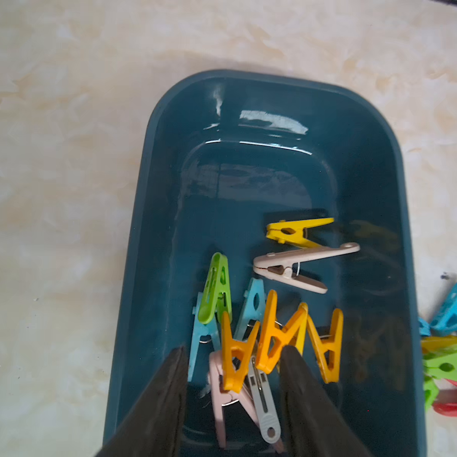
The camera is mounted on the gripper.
How far should the end effector advance along its axis to be level with the dark teal storage box at pixel <256, 178>? I need it in mm. Leave out the unit.
=> 141
To center the gripper on the dark teal storage box at pixel <256, 178>, go left or right?
=> right
Give the vertical distance between the gripper's pointing direction and the dark teal storage box at pixel <256, 178> in the hand-mounted camera view. I need it in mm. Leave out the unit. Use signs: + is up.
=> 22
